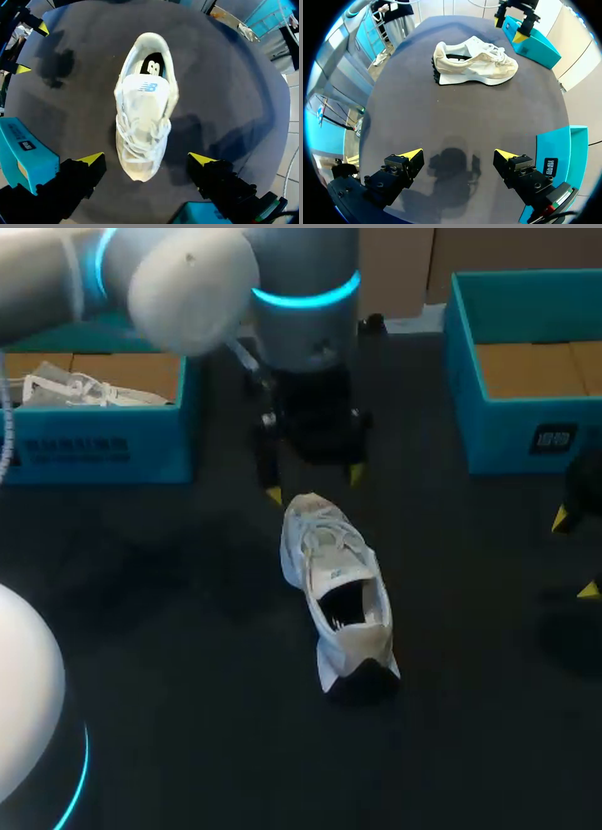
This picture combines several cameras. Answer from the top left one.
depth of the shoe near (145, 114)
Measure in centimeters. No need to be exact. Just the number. 17
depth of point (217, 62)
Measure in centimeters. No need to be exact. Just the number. 27
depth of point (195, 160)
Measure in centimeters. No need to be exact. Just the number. 9
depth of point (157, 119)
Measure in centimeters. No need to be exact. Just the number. 17
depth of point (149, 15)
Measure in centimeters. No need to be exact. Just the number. 28
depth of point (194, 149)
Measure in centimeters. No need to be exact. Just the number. 26
